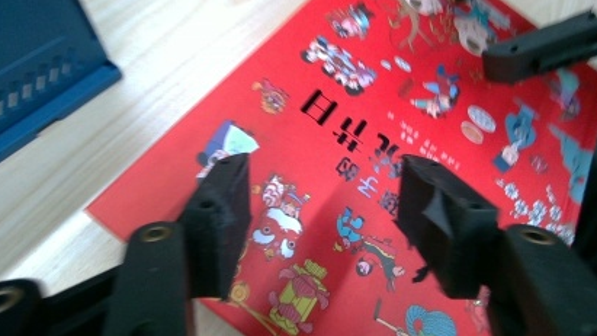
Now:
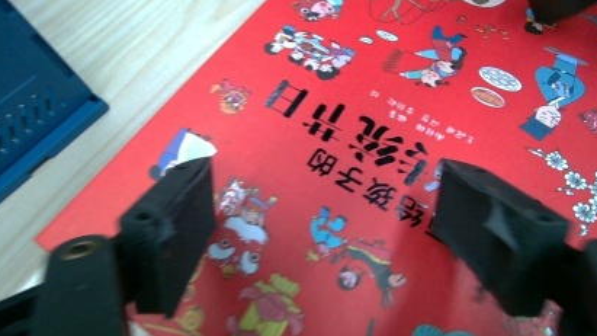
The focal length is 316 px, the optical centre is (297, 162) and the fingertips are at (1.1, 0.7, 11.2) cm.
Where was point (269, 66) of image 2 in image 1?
[305, 73]
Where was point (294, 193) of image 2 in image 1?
[325, 193]
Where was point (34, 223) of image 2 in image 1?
[43, 186]
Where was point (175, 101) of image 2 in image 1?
[219, 92]
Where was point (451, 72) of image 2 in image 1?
[448, 107]
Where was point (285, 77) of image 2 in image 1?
[319, 87]
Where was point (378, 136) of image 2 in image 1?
[391, 153]
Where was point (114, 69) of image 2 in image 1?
[127, 34]
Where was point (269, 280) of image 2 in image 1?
[303, 264]
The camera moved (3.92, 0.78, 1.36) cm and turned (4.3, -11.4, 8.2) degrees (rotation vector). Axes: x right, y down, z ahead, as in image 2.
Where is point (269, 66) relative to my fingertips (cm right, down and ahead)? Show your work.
Same point in image 1: (305, 73)
Lens distortion: small
Without the rotation = (305, 73) rotated by (-4.3, 11.4, -8.2) degrees = (357, 92)
Shift in x = 357 - 269 = 88 px
Pixels from centre = 357 - 297 = 60 px
Depth = (focal length × move right - pixels from centre × move ahead) / shift = (316 × 3.92 - 60 × 1.36) / 88 = (1238.72 - 81.6) / 88 = 1157.12 / 88 = 13.1 cm
Right of the camera = (x - centre x) × depth / focal length = (269 - 297) × 13.1 / 316 = -1.2 cm
Down from the camera = (y - centre y) × depth / focal length = (66 - 162) × 13.1 / 316 = -4.0 cm
Offset = (right, down, depth) - fingertips = (-1.2, -4.0, 13.1) - (1.1, 0.7, 11.2) = (-2.3, -4.7, 1.9) cm
Between the fingers? no
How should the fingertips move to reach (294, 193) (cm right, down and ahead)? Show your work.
Same point in image 1: (325, 193)
Lens distortion: small
Without the rotation = (325, 193) rotated by (-4.3, 11.4, -8.2) degrees = (397, 210)
Shift in x = 397 - 294 = 103 px
Pixels from centre = 397 - 297 = 100 px
Depth = (focal length × move right - pixels from centre × move ahead) / shift = (316 × 3.92 - 100 × 1.36) / 103 = (1238.72 - 136) / 103 = 1102.72 / 103 = 10.7 cm
Right of the camera = (x - centre x) × depth / focal length = (294 - 297) × 10.7 / 316 = -0.1 cm
Down from the camera = (y - centre y) × depth / focal length = (193 - 162) × 10.7 / 316 = 1.0 cm
Offset = (right, down, depth) - fingertips = (-0.1, 1.0, 10.7) - (1.1, 0.7, 11.2) = (-1.2, 0.3, -0.5) cm
Between the fingers? yes
